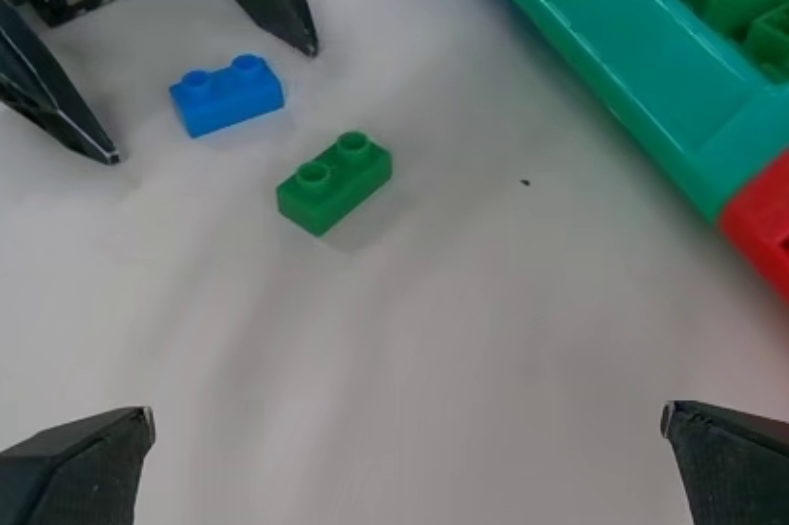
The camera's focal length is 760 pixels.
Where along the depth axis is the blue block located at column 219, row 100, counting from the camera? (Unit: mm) Looks like 229 mm.
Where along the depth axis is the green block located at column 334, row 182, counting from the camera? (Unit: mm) Looks like 213 mm.
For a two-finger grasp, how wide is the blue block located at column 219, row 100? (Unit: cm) I'd put it at 1.6 cm.
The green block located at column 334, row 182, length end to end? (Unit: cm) That's around 3.3 cm.
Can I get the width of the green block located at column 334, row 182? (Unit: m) Something like 0.017 m.
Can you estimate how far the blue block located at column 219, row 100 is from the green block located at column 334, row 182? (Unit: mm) Around 49 mm.
